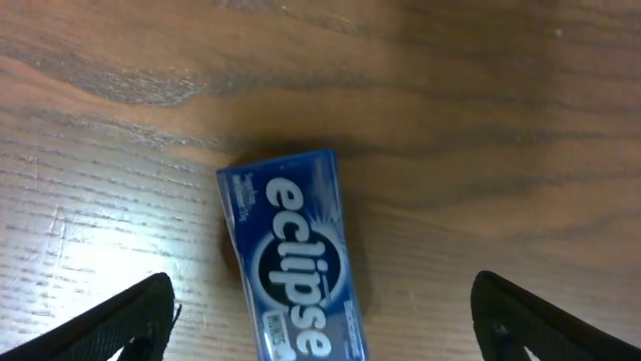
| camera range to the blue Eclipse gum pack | 4 inches. |
